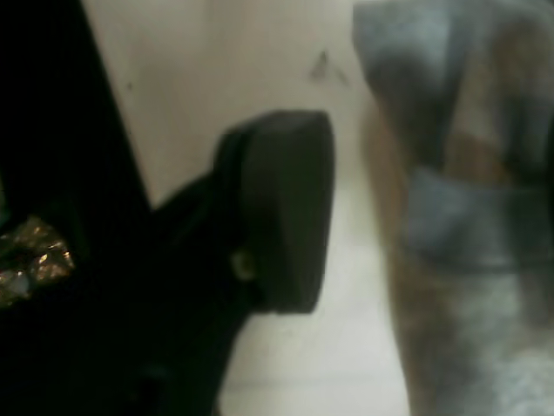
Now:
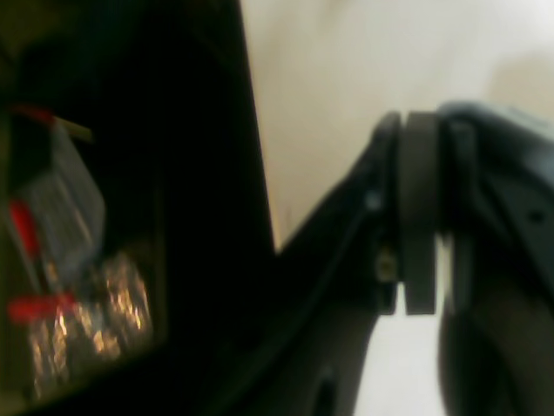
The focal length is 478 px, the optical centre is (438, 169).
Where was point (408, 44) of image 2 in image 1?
out of view
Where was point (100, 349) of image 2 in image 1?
hidden
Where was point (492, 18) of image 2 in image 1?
out of view
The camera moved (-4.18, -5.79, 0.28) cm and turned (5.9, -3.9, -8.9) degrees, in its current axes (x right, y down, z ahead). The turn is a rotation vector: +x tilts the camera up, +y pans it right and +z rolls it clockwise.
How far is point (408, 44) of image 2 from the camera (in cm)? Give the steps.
Match in image 1: out of view, so can't triangulate
Estimated depth ≈ 22.8 cm
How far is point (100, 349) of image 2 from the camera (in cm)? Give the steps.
Match in image 1: hidden, so can't triangulate
Estimated depth ≈ 51.0 cm
